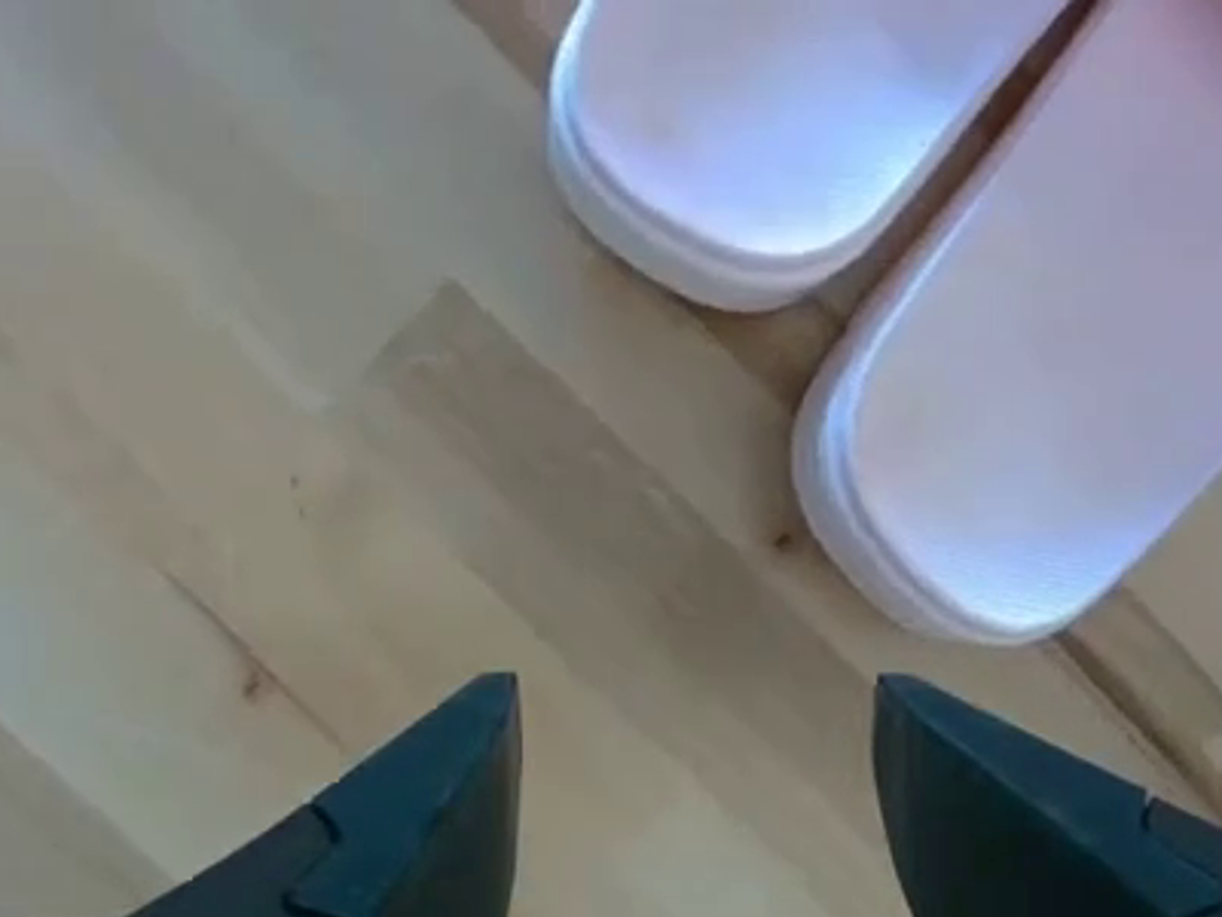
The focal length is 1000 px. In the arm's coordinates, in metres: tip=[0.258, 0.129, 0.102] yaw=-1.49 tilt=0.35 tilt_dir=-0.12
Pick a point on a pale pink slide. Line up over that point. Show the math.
Pale pink slide: pixel (759, 117)
Where the gripper would land: (641, 625)
Error right in the image ≈ 0.021 m
Error up in the image ≈ 0.103 m
Image right, in the arm's axes = (cos(yaw), sin(yaw)) = (cos(-1.49), sin(-1.49)) = (0.081, -0.997)
Image up, in the arm's axes = (-sin(yaw), cos(yaw)) = (0.997, 0.081)
Move = error right × image right + error up × image up = 0.021 × (0.081, -0.997) + 0.103 × (0.997, 0.081) = (0.104, -0.013) m
New position = tip + move = (0.258, 0.129) + (0.104, -0.013) = (0.362, 0.116) m
Length of the move = √(0.104² + (-0.013)²) = 0.105 m
Lined up to begin with (within 0.02 m)? 0.105 ≥ 0.02, so no
